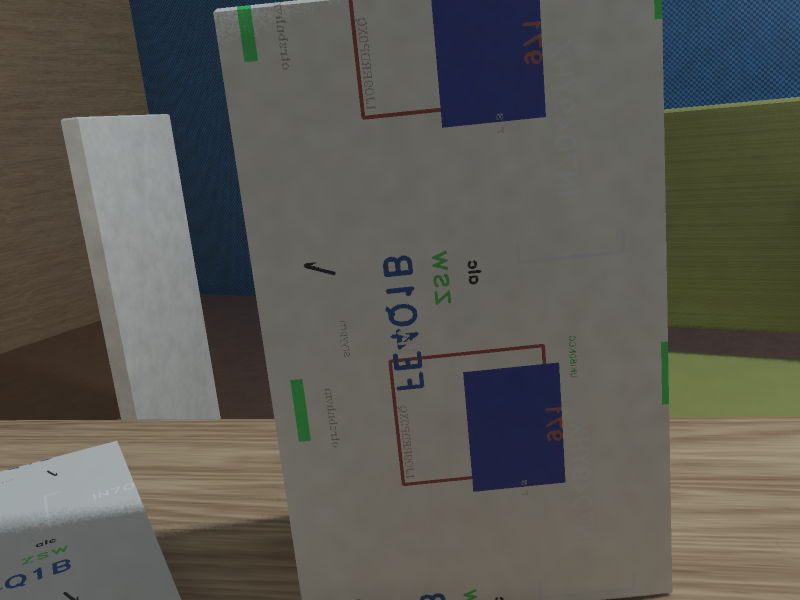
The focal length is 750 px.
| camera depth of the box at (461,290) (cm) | 18 |
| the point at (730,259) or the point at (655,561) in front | point at (655,561) |
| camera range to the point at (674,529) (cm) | 23 |
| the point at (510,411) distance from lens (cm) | 19 |
